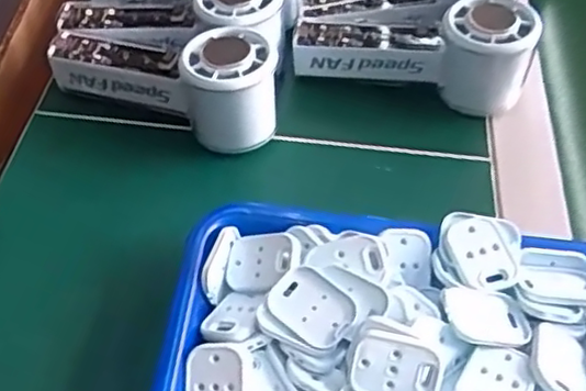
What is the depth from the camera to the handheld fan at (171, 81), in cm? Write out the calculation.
Edge pixels: (48, 63), (277, 63)
Physical span across the line of sight ~ 14.8 cm
Span in pixels = 277 - 48 = 229 px
Focal length ~ 700 px
Distance from the camera = focal length * physical span / span in pixels = 700 * 14.8 / 229 = 45.2 cm
